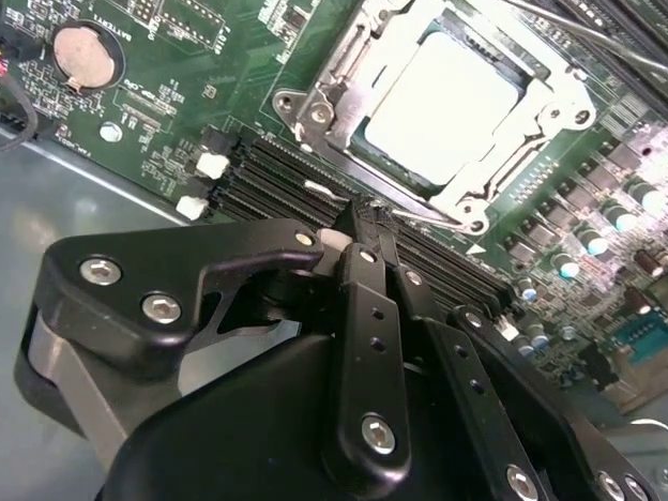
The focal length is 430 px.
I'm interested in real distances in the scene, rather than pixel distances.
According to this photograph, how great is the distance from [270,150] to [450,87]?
0.225 feet

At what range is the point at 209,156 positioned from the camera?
15.0cm

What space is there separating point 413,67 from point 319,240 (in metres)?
0.070

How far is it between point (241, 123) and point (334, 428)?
12.8 cm

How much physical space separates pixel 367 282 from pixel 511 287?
117 mm

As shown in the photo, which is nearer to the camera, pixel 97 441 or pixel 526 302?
pixel 97 441

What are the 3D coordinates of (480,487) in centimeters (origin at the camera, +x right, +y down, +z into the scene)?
(2.2, 3.6, 6.4)

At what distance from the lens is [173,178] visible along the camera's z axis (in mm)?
174

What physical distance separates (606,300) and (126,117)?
227 mm

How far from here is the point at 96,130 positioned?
0.164 m

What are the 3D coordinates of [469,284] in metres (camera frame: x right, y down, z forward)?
(0.063, 0.016, 0.197)

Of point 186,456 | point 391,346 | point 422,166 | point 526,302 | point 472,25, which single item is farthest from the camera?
point 526,302

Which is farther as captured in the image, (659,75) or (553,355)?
(553,355)

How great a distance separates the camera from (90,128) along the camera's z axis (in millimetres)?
163

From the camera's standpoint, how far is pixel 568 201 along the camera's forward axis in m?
0.167

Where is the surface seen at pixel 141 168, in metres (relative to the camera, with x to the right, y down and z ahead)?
(-0.078, -0.033, 0.172)

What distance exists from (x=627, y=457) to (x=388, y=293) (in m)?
0.143

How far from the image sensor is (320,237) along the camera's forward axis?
0.414 ft

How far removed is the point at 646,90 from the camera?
146 mm

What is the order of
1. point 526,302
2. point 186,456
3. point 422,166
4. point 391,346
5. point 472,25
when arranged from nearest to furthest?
point 186,456, point 391,346, point 472,25, point 422,166, point 526,302

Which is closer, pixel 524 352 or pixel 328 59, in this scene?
pixel 328 59

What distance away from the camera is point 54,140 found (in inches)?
6.51

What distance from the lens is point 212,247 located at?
0.294ft
